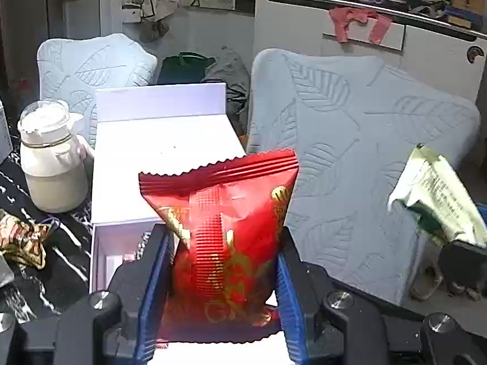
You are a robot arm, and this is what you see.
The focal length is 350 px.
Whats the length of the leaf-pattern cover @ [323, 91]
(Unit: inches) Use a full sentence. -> Lengthwise, the leaf-pattern cover @ [323, 91] comes in at around 4.5 inches.
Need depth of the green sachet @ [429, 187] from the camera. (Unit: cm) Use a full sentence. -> The depth of the green sachet @ [429, 187] is 13.3 centimeters.
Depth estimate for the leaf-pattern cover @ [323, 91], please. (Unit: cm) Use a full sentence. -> In this image, the depth of the leaf-pattern cover @ [323, 91] is roughly 62.8 centimeters.
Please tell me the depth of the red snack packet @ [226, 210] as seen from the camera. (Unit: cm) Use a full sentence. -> Along the camera's viewing axis, the red snack packet @ [226, 210] is 10.1 centimeters out.
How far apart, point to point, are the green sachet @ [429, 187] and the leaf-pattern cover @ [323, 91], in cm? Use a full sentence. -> Measured in 3D, the distance from the green sachet @ [429, 187] to the leaf-pattern cover @ [323, 91] is 52.0 centimeters.
